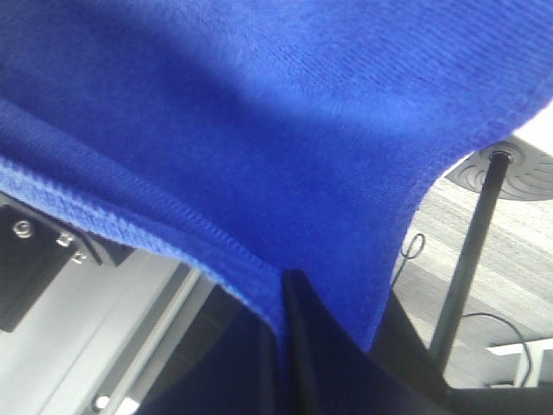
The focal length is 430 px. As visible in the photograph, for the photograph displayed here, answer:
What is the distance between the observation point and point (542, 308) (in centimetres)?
174.9

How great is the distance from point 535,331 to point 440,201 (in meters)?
0.920

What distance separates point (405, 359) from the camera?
0.259m

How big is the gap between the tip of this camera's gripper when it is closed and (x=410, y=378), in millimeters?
172

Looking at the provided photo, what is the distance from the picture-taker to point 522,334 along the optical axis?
77.56 inches

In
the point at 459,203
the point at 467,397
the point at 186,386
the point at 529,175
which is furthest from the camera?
the point at 459,203

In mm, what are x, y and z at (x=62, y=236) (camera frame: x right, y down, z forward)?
(-129, 26, 262)

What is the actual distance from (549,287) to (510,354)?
0.691 metres

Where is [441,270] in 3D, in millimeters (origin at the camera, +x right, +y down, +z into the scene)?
(697, 329, 1844)

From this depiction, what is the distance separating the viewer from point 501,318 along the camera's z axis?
1927 mm

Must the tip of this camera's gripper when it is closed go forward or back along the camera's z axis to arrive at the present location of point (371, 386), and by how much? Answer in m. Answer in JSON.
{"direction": "back", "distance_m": 0.053}

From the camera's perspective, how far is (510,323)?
76.02 inches

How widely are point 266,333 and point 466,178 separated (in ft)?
4.208

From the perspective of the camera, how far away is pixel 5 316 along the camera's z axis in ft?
0.804

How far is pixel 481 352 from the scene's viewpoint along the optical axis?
7.375 ft

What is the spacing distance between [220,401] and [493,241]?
1679 mm

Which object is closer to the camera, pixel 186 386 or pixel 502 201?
pixel 186 386

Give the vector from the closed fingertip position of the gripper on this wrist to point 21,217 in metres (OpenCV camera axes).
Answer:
(-0.155, -0.016, 0.144)

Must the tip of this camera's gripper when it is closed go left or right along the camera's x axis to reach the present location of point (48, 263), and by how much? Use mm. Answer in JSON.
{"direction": "left", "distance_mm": 136}

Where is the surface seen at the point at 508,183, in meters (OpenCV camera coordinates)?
(0.631, -0.024, 1.187)

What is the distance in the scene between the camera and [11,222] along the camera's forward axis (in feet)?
0.862

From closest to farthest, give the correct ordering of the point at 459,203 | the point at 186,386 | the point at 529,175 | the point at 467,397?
the point at 186,386, the point at 467,397, the point at 529,175, the point at 459,203

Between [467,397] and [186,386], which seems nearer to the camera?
[186,386]

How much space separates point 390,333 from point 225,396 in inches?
8.65

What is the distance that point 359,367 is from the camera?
0.074 m

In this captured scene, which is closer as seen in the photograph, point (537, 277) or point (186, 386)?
point (186, 386)

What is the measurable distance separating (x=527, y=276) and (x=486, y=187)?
0.681 meters
